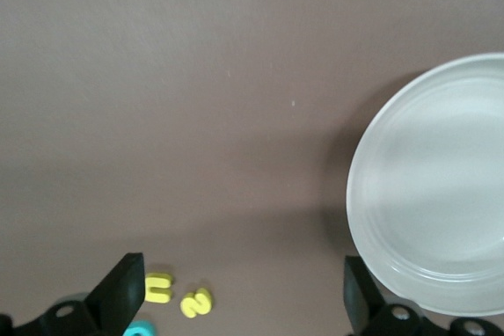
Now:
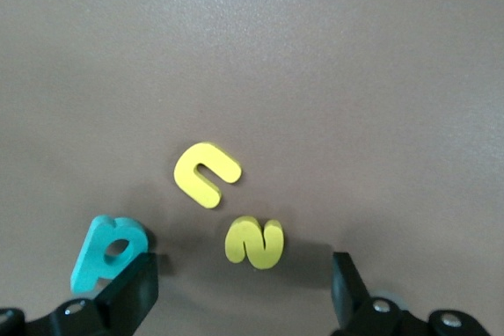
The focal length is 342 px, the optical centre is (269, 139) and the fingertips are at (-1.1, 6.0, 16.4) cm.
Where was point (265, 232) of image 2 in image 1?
[196, 298]
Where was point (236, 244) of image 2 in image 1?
[187, 310]
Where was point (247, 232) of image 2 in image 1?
[189, 302]
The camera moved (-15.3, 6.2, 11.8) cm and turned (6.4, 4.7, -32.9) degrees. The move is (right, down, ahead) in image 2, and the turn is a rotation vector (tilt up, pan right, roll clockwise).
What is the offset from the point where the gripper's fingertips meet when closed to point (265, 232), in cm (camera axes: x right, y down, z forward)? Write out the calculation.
In image 1: (196, 298)
Lens distortion: small
Corrected for the turn = (196, 298) rotated by (-6.4, -4.7, 32.9) degrees = (70, 270)
Shift in x = 70 - 265 = -195 px
Pixels from centre = 70 - 269 = -199 px
Depth = (focal length × move right - pixels from centre × move ahead) / shift = (342 × (-15.3) - (-199) × 11.8) / (-195) = (-5232.6 - (-2348.2)) / (-195) = -2884.4 / (-195) = 14.8 cm
Right of the camera = (x - centre x) × depth / focal length = (265 - 269) × 14.8 / 342 = -0.2 cm
Down from the camera = (y - centre y) × depth / focal length = (232 - 139) × 14.8 / 342 = 4.0 cm
From the fingertips = (right, down, depth) - fingertips = (-0.2, 4.0, 14.8) - (-1.1, 6.0, 16.4) = (0.9, -2.0, -1.6) cm
Is that point where the fingertips would close? no
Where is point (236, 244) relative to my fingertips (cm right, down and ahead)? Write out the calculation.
In image 1: (187, 310)
Lens distortion: small
Corrected for the turn = (187, 310) rotated by (-6.4, -4.7, 32.9) degrees = (53, 277)
Shift in x = 53 - 236 = -183 px
Pixels from centre = 53 - 269 = -216 px
Depth = (focal length × move right - pixels from centre × move ahead) / shift = (342 × (-15.3) - (-216) × 11.8) / (-183) = (-5232.6 - (-2548.8)) / (-183) = -2683.8 / (-183) = 14.7 cm
Right of the camera = (x - centre x) × depth / focal length = (236 - 269) × 14.7 / 342 = -1.4 cm
Down from the camera = (y - centre y) × depth / focal length = (244 - 139) × 14.7 / 342 = 4.5 cm
From the fingertips = (right, down, depth) - fingertips = (-1.4, 4.5, 14.7) - (-1.1, 6.0, 16.4) = (-0.3, -1.5, -1.7) cm
Is that point where the fingertips would close? maybe
